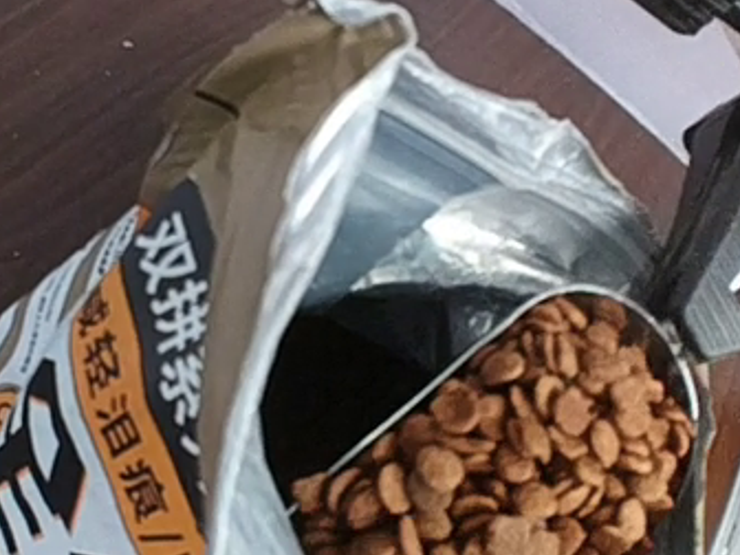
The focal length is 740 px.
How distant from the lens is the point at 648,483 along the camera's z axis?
0.461 ft

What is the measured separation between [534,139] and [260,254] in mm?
85

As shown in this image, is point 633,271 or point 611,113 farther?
point 611,113

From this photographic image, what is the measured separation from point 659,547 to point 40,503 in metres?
0.125

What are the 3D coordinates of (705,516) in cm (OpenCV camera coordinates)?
(24.4, 16.6, 48.0)

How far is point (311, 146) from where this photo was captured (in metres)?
0.091

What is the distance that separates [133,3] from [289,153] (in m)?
0.478

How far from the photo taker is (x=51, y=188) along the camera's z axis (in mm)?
407

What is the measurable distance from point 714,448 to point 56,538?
19.91 inches

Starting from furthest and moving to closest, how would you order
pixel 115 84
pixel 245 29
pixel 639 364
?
1. pixel 245 29
2. pixel 115 84
3. pixel 639 364

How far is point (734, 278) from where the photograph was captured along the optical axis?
6.31 inches

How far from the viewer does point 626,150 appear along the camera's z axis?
635 millimetres

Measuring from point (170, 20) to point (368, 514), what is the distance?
46.7 cm

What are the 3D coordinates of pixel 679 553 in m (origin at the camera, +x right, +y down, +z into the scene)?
(0.063, 0.053, 0.132)

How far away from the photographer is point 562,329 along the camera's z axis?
0.148m

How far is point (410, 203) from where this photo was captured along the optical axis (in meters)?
0.159

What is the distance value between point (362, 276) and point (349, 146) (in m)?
0.080

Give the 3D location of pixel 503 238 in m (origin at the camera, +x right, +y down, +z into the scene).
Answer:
(0.030, -0.009, 0.165)

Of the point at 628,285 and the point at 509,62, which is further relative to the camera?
the point at 509,62

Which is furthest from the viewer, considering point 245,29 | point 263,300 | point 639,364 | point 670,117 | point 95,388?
point 670,117

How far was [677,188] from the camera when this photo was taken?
0.641 m

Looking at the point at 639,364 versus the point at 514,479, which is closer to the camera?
the point at 514,479

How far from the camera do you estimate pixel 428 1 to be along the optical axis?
63.1cm
